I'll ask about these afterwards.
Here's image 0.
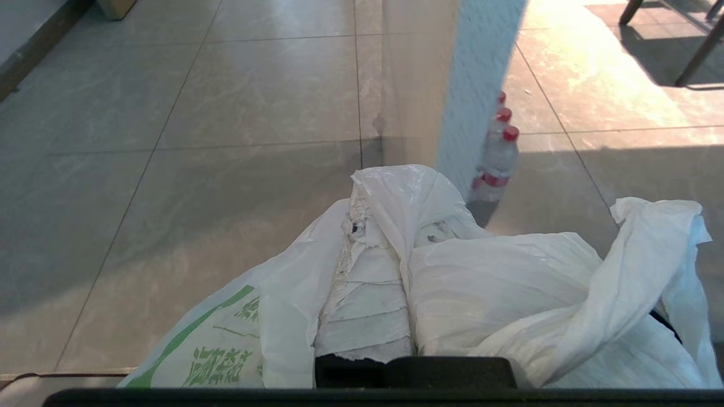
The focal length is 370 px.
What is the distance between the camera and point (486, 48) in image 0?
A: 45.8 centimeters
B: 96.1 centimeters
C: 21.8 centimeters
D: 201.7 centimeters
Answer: C
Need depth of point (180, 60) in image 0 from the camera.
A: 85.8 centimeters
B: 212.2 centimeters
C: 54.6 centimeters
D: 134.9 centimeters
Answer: D
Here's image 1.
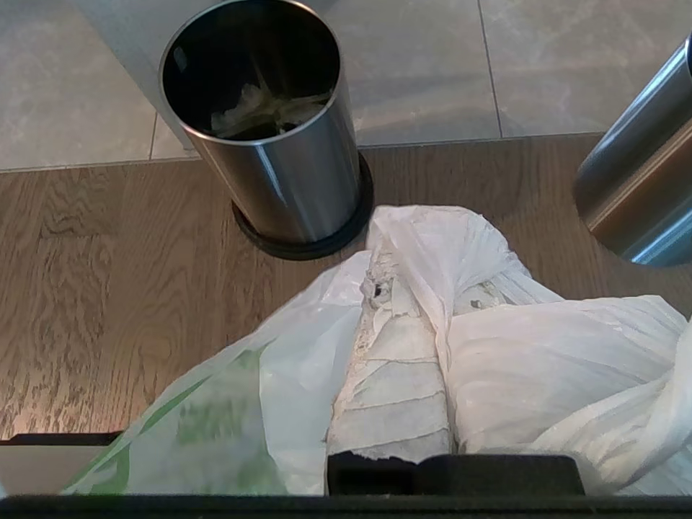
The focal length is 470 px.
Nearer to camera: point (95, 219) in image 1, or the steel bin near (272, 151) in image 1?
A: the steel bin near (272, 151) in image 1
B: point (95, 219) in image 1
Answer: A
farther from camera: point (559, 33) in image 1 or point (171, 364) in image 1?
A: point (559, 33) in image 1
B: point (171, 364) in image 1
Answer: A
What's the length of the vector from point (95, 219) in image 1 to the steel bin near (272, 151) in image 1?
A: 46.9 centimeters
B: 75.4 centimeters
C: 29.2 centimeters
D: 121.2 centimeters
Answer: A
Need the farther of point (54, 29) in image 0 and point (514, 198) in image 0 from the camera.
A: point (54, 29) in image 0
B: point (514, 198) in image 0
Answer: A
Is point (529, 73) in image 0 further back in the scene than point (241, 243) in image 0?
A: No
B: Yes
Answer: B
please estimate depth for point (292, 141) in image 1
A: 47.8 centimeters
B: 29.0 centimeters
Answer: A
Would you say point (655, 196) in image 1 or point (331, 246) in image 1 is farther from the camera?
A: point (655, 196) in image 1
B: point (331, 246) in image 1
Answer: B
